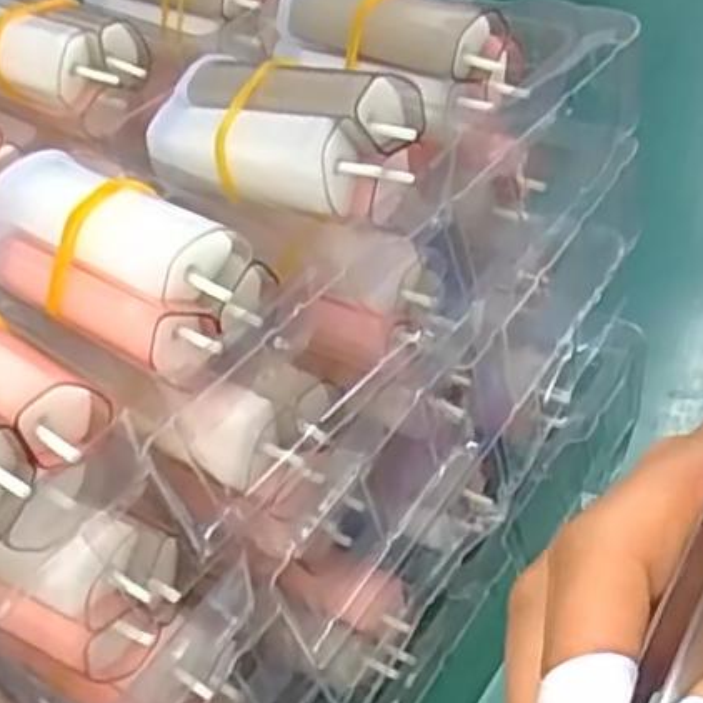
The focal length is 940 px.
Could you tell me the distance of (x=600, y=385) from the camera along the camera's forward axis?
1.013 ft

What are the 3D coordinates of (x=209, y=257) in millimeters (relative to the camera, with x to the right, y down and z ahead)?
(-29, -19, 195)

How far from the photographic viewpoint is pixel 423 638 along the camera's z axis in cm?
25.7

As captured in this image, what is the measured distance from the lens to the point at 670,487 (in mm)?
159

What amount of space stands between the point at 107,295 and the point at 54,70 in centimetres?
10.6

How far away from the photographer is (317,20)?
0.266 meters

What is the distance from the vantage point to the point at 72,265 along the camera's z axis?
7.99 inches

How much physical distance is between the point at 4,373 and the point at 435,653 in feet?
0.470

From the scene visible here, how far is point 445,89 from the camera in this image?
24.0 cm

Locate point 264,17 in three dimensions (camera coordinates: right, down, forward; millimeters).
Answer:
(-27, -103, 300)

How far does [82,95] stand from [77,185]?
0.236 ft

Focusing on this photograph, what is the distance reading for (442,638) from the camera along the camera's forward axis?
0.257 meters

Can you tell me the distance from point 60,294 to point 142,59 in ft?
0.375

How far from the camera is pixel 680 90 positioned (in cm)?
119.2

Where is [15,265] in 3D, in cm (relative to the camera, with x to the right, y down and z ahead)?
(-7.6, -1.9, 21.8)

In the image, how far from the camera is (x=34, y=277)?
0.216m
